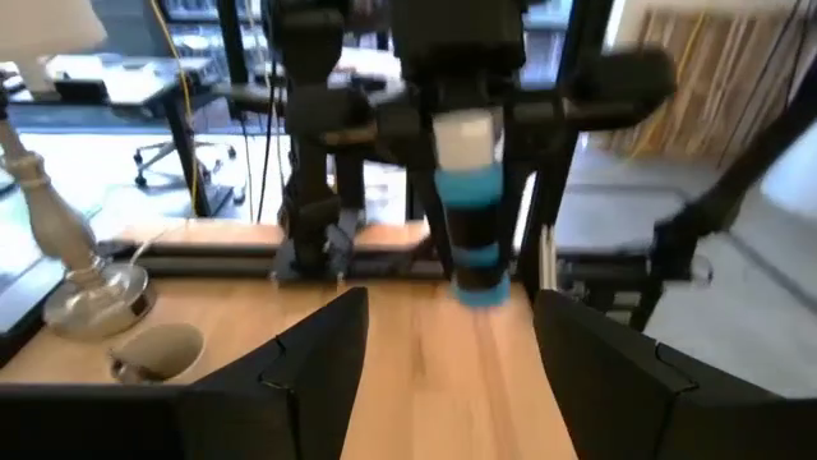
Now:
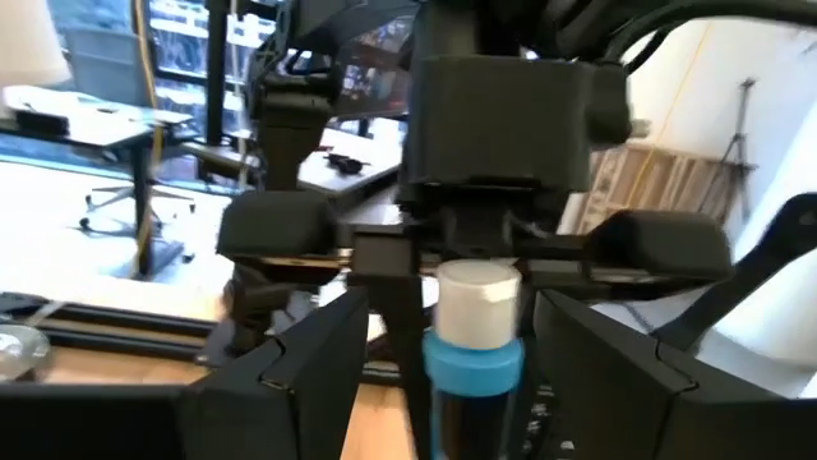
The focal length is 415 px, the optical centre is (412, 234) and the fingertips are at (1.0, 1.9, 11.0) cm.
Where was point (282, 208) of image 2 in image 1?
[324, 96]
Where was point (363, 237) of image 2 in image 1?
[383, 106]
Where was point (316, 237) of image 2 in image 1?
[351, 111]
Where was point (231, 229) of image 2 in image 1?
[291, 119]
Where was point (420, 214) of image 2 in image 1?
[419, 83]
